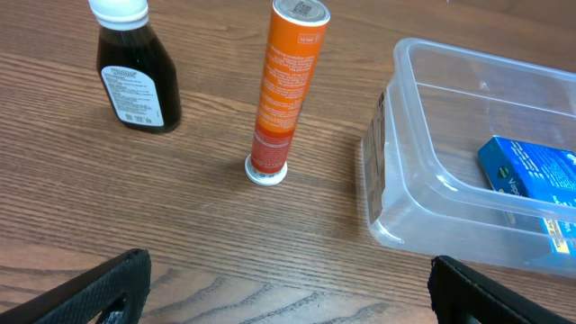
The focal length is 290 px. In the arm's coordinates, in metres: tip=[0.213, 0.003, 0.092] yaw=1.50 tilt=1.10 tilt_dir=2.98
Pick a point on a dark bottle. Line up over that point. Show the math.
Dark bottle: at (135, 66)
Spot straight below the gripper: (254, 317)
Offset right in the image ≈ -0.096 m
Offset up in the image ≈ 0.132 m
Image right, in the arm's axes = (cos(yaw), sin(yaw)) = (cos(1.50), sin(1.50)) = (0.071, 0.997)
Image up, in the arm's axes = (-sin(yaw), cos(yaw)) = (-0.997, 0.071)
Move = offset right * image right + offset up * image up = -0.096 * (0.071, 0.997) + 0.132 * (-0.997, 0.071) = (-0.138, -0.086) m
New position = tip + move = (0.213, 0.003) + (-0.138, -0.086) = (0.075, -0.083) m
Length of the move = sqrt((-0.138)^2 + (-0.086)^2) = 0.163 m
Lined up before the move (within 0.02 m)? 0.163 >= 0.02, so no
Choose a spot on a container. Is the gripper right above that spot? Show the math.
Container: at (466, 95)
Spot straight below the gripper: (254, 317)
Offset right in the image ≈ 0.152 m
Offset up in the image ≈ 0.157 m
Image right, in the arm's axes = (cos(yaw), sin(yaw)) = (cos(1.50), sin(1.50)) = (0.071, 0.997)
Image up, in the arm's axes = (-sin(yaw), cos(yaw)) = (-0.997, 0.071)
Move = offset right * image right + offset up * image up = 0.152 * (0.071, 0.997) + 0.157 * (-0.997, 0.071) = (-0.146, 0.163) m
New position = tip + move = (0.213, 0.003) + (-0.146, 0.163) = (0.067, 0.166) m
Length of the move = sqrt((-0.146)^2 + 0.163^2) = 0.219 m
Lined up (within 0.02 m)? 0.219 >= 0.02, so no
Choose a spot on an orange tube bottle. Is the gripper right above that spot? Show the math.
Orange tube bottle: at (301, 17)
Spot straight below the gripper: (254, 317)
Offset right in the image ≈ -0.001 m
Offset up in the image ≈ 0.100 m
Image right, in the arm's axes = (cos(yaw), sin(yaw)) = (cos(1.50), sin(1.50)) = (0.071, 0.997)
Image up, in the arm's axes = (-sin(yaw), cos(yaw)) = (-0.997, 0.071)
Move = offset right * image right + offset up * image up = -0.001 * (0.071, 0.997) + 0.100 * (-0.997, 0.071) = (-0.100, 0.006) m
New position = tip + move = (0.213, 0.003) + (-0.100, 0.006) = (0.113, 0.009) m
Length of the move = sqrt((-0.100)^2 + 0.006^2) = 0.100 m
Lined up (within 0.02 m)? 0.100 >= 0.02, so no
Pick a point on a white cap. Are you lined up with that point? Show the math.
White cap: at (121, 14)
Spot straight below the gripper: (254, 317)
Offset right in the image ≈ -0.097 m
Offset up in the image ≈ 0.134 m
Image right, in the arm's axes = (cos(yaw), sin(yaw)) = (cos(1.50), sin(1.50)) = (0.071, 0.997)
Image up, in the arm's axes = (-sin(yaw), cos(yaw)) = (-0.997, 0.071)
Move = offset right * image right + offset up * image up = -0.097 * (0.071, 0.997) + 0.134 * (-0.997, 0.071) = (-0.140, -0.087) m
New position = tip + move = (0.213, 0.003) + (-0.140, -0.087) = (0.073, -0.084) m
Length of the move = sqrt((-0.140)^2 + (-0.087)^2) = 0.165 m
Lined up (within 0.02 m)? 0.165 >= 0.02, so no
